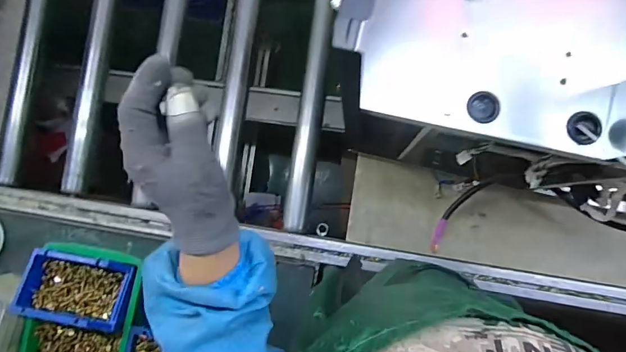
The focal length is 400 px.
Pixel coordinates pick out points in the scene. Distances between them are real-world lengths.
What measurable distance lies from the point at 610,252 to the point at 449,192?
0.876 feet

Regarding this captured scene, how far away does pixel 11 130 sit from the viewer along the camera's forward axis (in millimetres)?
796

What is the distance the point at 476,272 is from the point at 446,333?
448 millimetres

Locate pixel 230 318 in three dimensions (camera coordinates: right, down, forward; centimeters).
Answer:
(-6.7, 11.7, 32.1)

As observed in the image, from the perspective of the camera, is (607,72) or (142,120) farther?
(607,72)

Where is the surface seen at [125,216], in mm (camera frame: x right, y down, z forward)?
(-355, 77, 747)

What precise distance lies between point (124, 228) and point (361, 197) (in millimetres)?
446

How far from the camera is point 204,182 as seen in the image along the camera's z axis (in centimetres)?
29.3

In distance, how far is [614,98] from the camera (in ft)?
1.168

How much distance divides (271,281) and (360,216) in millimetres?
360

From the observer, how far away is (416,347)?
0.259m

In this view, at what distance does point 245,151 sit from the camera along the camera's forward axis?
136.4cm

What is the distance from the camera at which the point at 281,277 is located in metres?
0.692

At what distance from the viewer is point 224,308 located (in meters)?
0.316

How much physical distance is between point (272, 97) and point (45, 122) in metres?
0.676

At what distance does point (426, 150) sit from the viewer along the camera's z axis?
661 millimetres

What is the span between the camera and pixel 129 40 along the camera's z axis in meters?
1.486

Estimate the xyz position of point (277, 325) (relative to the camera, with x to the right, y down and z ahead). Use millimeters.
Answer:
(-60, 256, 669)

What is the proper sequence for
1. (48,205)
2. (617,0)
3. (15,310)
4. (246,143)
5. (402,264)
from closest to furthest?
1. (617,0)
2. (402,264)
3. (15,310)
4. (48,205)
5. (246,143)

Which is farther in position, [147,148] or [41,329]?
[41,329]

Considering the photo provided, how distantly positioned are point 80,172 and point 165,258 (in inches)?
22.55

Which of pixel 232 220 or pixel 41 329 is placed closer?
pixel 232 220

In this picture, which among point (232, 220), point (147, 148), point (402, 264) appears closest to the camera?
point (147, 148)
